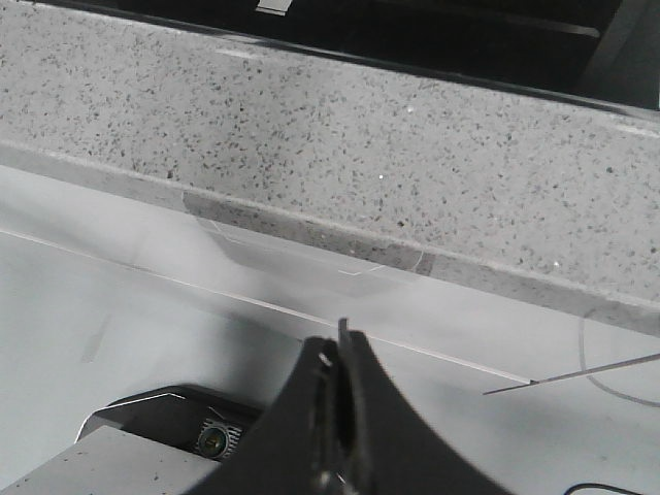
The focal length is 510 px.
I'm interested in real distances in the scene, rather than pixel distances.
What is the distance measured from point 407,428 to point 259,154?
186 millimetres

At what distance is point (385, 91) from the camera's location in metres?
0.249

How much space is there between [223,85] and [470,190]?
133mm

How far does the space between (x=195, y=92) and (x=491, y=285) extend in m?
0.171

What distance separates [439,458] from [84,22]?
0.960 feet

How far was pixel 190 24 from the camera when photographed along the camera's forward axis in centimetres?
27.0

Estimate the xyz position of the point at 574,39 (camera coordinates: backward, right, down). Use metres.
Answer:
(-0.243, 0.118, -0.093)

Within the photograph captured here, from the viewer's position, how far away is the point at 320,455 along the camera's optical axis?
0.230 feet

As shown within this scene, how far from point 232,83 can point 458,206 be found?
5.04 inches

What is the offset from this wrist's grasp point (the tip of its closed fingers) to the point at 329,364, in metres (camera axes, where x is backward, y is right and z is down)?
(0.019, -0.002, -0.007)

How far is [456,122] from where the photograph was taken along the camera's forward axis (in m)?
0.239

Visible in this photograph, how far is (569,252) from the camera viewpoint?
0.214 meters

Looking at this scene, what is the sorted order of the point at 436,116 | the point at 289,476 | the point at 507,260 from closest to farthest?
the point at 289,476 → the point at 507,260 → the point at 436,116

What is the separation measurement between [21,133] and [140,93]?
0.063 metres

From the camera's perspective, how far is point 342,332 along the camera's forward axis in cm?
11.4

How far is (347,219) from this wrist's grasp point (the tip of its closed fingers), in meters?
0.119

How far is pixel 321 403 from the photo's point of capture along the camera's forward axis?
85 millimetres

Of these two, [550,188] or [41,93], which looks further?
[41,93]

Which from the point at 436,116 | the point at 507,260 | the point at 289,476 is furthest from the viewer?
the point at 436,116

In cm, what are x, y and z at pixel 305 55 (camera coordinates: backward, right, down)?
(-25.9, -1.1, -9.2)

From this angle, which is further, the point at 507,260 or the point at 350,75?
the point at 350,75

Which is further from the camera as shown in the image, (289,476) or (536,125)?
(536,125)

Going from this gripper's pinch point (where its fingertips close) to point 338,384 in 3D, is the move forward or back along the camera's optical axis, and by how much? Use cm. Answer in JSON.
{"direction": "back", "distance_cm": 2.2}

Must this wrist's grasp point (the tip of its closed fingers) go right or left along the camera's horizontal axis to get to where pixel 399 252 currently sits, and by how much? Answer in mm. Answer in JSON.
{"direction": "right", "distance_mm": 30}

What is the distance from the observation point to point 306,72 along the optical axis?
0.256 metres

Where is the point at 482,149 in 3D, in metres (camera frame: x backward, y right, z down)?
(-0.234, 0.071, -0.040)

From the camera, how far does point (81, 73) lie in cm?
26.6
